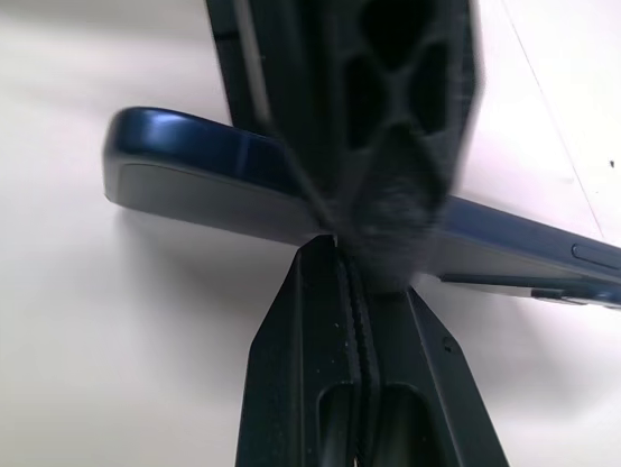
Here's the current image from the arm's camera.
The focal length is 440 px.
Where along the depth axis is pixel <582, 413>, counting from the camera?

Estimated at 181 millimeters.

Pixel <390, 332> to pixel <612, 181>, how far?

Somewhere around 280 millimeters.

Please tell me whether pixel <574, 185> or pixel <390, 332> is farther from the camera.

Pixel <574, 185> is deeper.

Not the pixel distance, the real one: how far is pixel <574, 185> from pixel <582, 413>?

The distance is about 134 millimeters.

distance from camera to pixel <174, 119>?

Looks like 74 millimeters.

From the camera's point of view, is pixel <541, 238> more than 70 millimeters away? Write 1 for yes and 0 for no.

1

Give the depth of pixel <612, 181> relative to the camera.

Approximately 278 millimeters.

